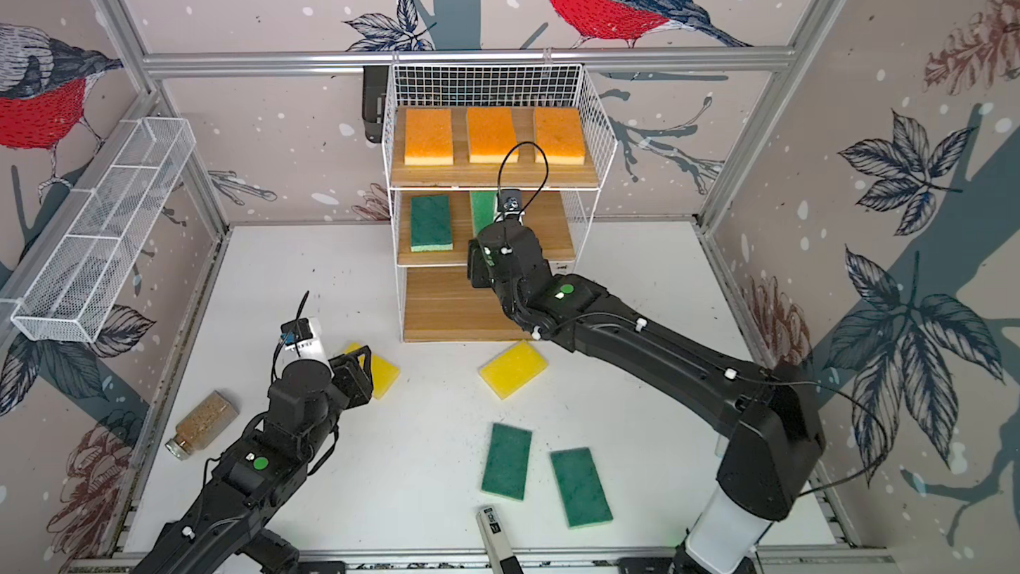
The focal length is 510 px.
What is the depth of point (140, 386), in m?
0.968
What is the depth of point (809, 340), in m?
0.931
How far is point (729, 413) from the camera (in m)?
0.463
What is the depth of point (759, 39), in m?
0.938
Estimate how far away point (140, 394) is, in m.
0.959
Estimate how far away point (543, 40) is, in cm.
95.4
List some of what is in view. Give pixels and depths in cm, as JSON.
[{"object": "glass spice jar", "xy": [211, 417], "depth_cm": 87.8}]
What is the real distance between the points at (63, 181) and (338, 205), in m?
0.566
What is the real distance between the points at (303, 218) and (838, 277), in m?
1.089
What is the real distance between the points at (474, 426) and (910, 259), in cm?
69.0
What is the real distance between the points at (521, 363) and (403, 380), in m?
0.227
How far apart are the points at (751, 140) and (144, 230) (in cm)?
117.2
